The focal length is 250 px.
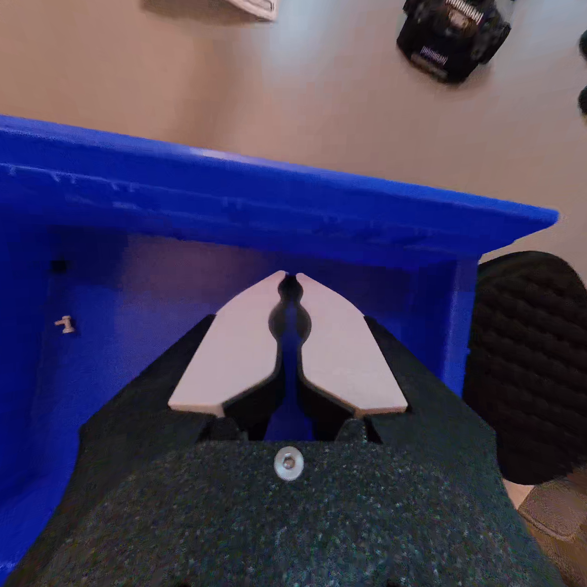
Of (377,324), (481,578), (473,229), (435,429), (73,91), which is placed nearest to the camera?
(481,578)

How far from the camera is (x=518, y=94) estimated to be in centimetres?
20.8

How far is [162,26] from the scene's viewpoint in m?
0.178

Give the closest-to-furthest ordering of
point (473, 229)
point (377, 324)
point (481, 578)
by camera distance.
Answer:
point (481, 578), point (377, 324), point (473, 229)

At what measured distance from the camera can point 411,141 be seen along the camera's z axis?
200 millimetres

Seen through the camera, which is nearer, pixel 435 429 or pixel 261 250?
pixel 435 429

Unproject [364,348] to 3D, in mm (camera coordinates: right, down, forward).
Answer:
(23, 18, 81)

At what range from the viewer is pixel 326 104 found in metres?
0.192

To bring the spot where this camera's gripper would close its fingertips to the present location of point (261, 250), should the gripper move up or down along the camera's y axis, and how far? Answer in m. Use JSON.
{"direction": "up", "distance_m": 0.023}

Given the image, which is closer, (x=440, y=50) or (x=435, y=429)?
(x=435, y=429)

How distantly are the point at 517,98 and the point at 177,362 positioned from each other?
1.048 ft

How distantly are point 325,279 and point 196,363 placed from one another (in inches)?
5.33

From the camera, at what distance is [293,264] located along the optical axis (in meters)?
0.191

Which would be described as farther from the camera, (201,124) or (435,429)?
(201,124)

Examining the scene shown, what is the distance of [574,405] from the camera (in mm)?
198

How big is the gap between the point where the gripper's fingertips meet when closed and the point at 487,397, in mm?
183

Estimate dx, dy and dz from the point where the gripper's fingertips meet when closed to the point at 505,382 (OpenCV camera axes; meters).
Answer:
(0.167, 0.079, 0.049)

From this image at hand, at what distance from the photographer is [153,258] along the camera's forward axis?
0.180 meters

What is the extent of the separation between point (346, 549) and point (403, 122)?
25.3 cm

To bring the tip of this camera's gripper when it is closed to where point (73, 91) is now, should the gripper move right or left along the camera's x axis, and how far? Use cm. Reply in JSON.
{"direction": "left", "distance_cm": 15.3}

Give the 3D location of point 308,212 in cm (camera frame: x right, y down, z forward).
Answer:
(0.7, -3.8, 11.5)

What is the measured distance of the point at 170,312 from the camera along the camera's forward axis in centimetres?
18.2

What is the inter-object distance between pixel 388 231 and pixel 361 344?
0.233 ft

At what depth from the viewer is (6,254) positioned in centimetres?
14.4

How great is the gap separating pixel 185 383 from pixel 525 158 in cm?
30.2

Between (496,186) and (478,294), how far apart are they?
97 mm

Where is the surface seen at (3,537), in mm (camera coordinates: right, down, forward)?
(-162, 137, 138)
